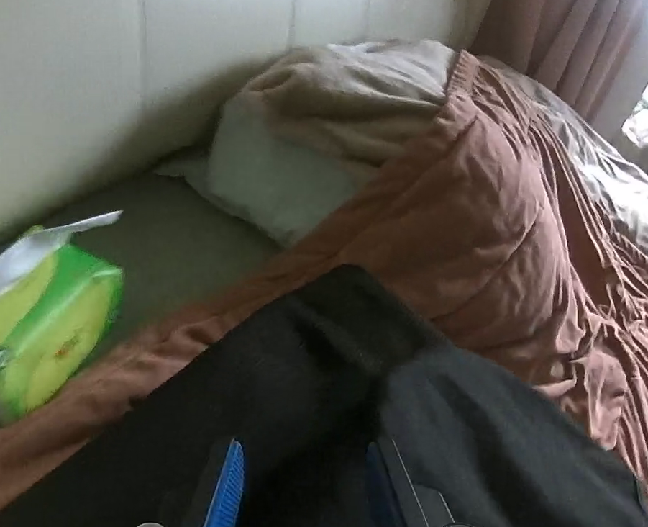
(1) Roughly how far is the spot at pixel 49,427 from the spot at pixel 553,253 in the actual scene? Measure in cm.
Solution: 48.6
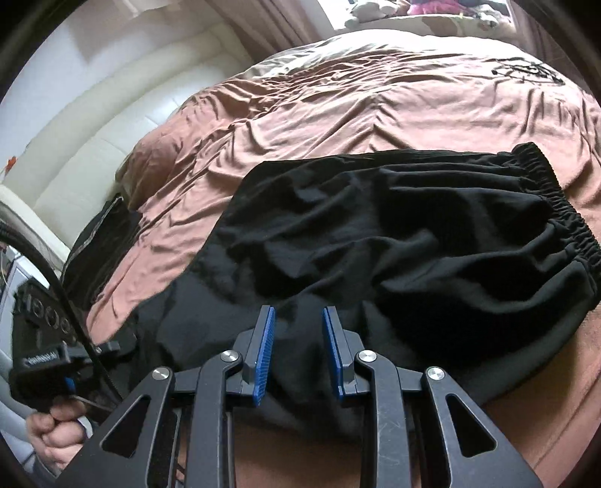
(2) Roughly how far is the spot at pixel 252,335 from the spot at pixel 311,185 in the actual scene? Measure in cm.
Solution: 17.1
